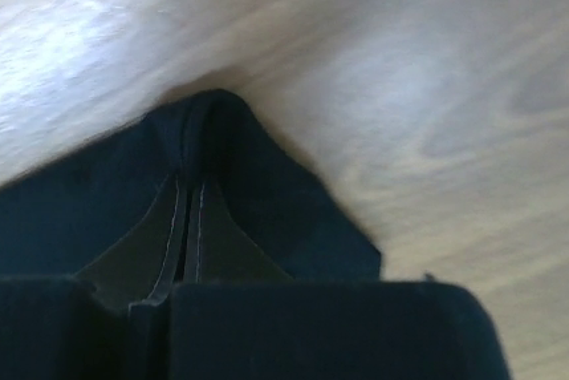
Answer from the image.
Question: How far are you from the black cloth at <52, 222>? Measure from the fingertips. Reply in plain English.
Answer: The black cloth at <52, 222> is 5.4cm away.

